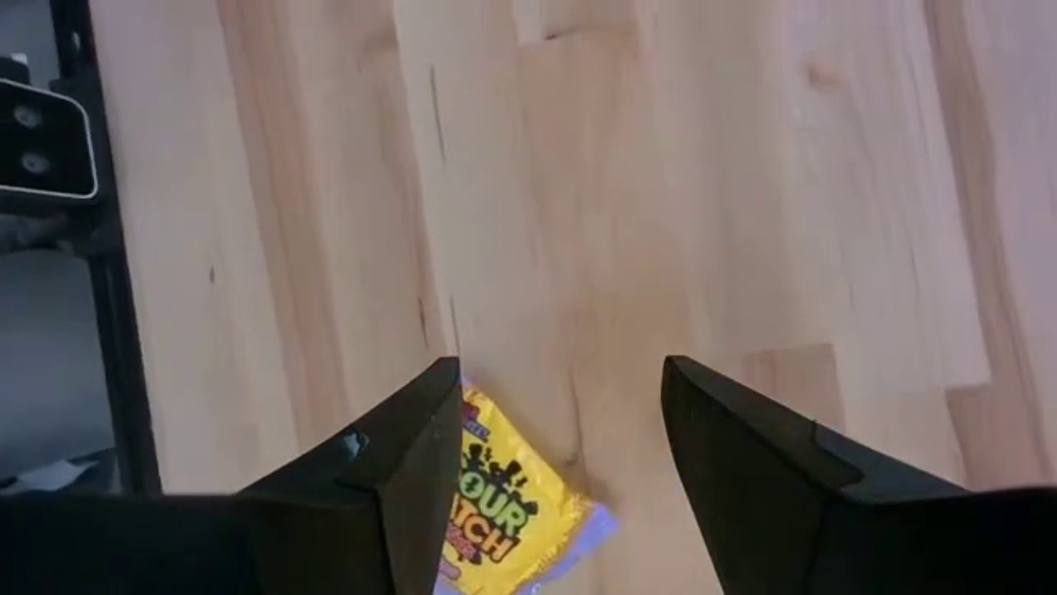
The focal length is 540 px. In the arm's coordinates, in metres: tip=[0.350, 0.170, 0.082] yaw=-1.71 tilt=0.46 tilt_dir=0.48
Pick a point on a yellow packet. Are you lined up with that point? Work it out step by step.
Yellow packet: pixel (526, 526)
Where the gripper would land: (622, 349)
Error right in the image ≈ -0.031 m
Error up in the image ≈ -0.061 m
Image right, in the arm's axes = (cos(yaw), sin(yaw)) = (cos(-1.71), sin(-1.71)) = (-0.139, -0.990)
Image up, in the arm's axes = (-sin(yaw), cos(yaw)) = (0.990, -0.139)
Move = error right * image right + error up * image up = -0.031 * (-0.139, -0.990) + (-0.061) * (0.990, -0.139) = (-0.056, 0.039) m
Goal = tip + move = (0.350, 0.170) + (-0.056, 0.039) = (0.294, 0.209) m
Distance to move = sqrt((-0.056)^2 + 0.039^2) = 0.068 m
Lined up (within 0.02 m)? 0.068 >= 0.02, so no
